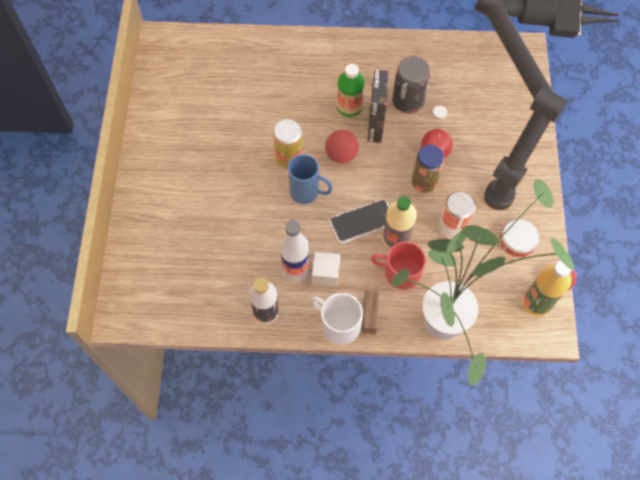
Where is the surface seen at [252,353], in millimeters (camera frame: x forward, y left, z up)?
(2515, 215, -362)

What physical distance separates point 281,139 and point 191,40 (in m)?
0.467

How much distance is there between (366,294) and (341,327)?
0.092 metres

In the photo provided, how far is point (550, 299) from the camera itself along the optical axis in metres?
1.652

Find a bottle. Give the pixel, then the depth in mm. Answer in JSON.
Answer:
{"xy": [294, 253], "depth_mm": 1648}

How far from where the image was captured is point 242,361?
8.217 ft

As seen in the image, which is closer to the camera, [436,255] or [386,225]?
[436,255]

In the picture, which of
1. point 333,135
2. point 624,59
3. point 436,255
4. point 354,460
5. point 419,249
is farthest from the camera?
point 624,59

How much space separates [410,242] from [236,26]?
2.579ft

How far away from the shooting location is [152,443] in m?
2.398

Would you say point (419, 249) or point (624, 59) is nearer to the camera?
point (419, 249)

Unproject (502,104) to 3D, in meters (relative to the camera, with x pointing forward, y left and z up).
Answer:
(1.984, -0.459, 0.341)

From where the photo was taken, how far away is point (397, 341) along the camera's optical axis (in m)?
1.727

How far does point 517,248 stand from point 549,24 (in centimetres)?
53.2

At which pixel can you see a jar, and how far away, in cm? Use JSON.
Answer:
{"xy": [411, 84], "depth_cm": 186.1}

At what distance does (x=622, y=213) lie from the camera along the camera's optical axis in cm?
272.5

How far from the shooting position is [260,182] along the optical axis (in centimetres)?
189.0

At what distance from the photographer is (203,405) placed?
2.446 m

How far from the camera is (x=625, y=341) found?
8.319 feet
